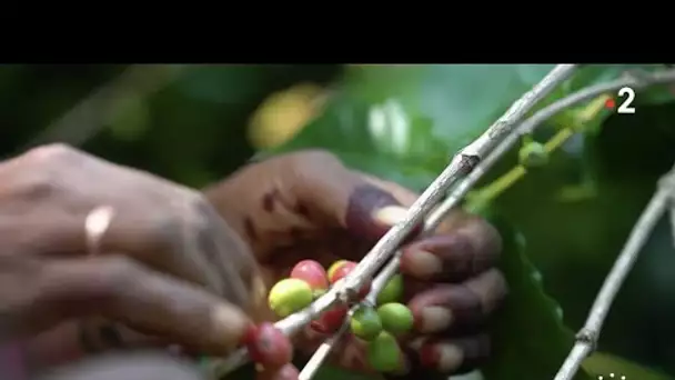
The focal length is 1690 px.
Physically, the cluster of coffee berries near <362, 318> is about 2 inches in length.
